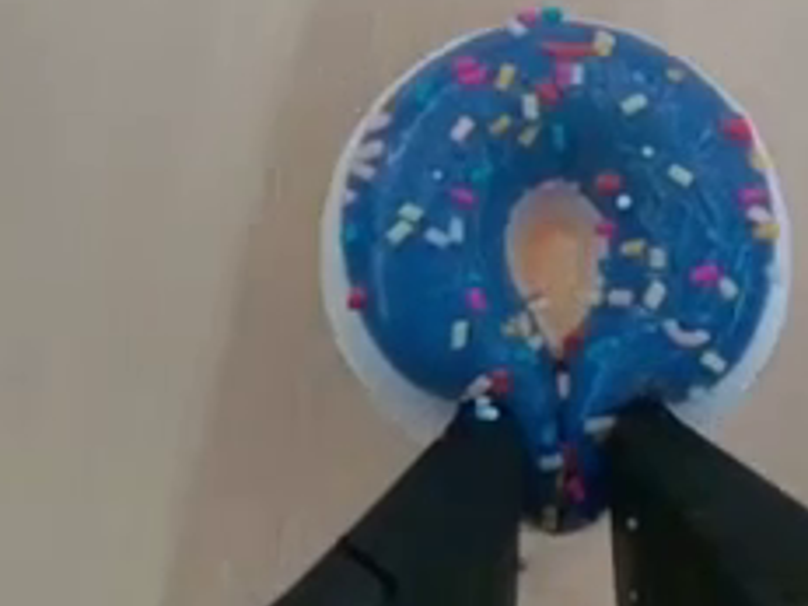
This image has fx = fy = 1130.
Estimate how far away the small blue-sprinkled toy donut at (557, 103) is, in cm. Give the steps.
Real span ≈ 4.3 cm
Edges: (397, 410), (719, 88)
Span in the image = √((719 − 397)² + (410 − 88)²) = 455 px
Depth = focal length × real span ÷ span in the image = 1130 × 4.3 ÷ 455 = 10.7 cm
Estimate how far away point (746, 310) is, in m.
0.104
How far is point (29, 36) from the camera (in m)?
0.161
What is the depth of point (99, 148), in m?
0.161
